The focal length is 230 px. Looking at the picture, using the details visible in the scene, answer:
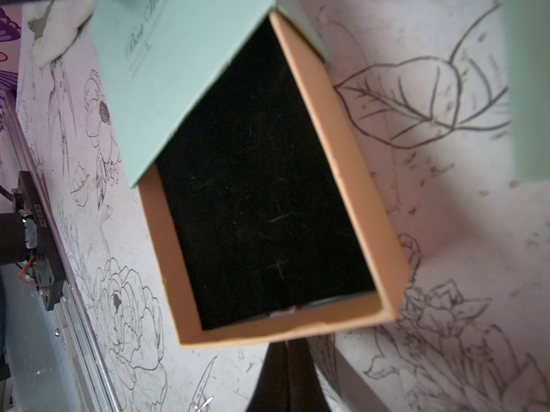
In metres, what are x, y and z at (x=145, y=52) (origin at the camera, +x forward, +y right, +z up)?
(0.093, -0.051, 0.057)

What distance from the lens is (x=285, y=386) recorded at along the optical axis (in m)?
0.065

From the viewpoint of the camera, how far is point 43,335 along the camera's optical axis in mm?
356

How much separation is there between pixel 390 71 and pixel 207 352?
15.8 centimetres

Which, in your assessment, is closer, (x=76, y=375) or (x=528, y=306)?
(x=528, y=306)

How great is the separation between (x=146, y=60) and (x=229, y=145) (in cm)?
4.7

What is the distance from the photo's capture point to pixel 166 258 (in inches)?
3.94

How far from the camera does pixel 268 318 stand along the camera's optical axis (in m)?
0.085

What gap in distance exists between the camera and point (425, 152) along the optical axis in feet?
0.227

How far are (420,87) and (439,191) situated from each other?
31mm

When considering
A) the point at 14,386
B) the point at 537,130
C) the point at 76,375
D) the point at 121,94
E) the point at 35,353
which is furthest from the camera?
the point at 14,386

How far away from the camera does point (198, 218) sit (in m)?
0.099

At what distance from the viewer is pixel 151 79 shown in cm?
9.2

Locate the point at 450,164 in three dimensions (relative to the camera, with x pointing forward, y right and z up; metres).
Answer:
(0.066, 0.052, 0.011)

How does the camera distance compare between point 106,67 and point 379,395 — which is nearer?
point 379,395

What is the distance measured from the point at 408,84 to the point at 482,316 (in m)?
0.068

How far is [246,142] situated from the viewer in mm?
82

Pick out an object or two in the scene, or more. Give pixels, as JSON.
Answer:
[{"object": "pulled-out drawer", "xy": [348, 185]}]
